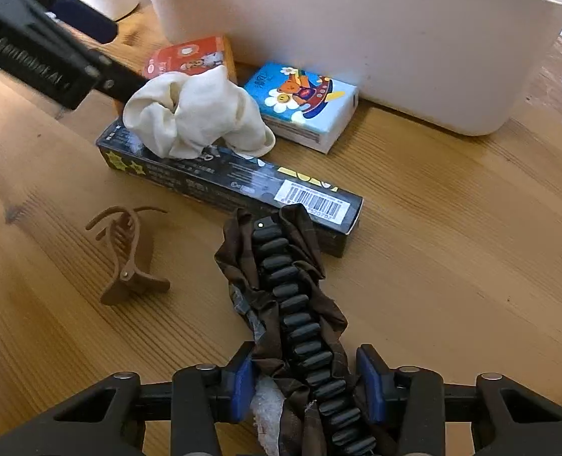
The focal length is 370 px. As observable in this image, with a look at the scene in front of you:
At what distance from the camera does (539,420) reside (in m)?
0.06

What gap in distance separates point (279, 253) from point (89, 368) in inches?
5.15

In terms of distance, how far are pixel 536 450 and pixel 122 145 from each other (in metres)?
0.23

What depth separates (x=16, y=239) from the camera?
0.725 ft

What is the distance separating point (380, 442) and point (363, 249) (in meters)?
0.11

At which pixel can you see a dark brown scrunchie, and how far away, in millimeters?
(283,295), 127 millimeters

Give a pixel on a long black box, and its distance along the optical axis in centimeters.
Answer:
[238,180], 18.9 centimeters

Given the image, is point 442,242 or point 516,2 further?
point 442,242

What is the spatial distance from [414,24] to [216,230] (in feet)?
0.51

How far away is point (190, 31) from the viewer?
25.3 cm

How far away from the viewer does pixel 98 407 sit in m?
0.07

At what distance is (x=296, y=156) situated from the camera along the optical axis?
0.733ft

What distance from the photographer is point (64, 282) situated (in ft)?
0.66

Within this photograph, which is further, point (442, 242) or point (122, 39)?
point (122, 39)

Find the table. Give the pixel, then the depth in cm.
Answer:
(488,266), 18.4 cm

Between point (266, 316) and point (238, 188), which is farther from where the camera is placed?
point (238, 188)

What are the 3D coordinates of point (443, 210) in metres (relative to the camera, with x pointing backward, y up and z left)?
(-0.200, 0.011, -0.092)

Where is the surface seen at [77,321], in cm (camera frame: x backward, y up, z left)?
(-19.0, -5.1, 11.9)

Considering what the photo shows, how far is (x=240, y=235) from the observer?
0.14 meters

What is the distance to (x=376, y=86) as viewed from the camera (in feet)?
0.72
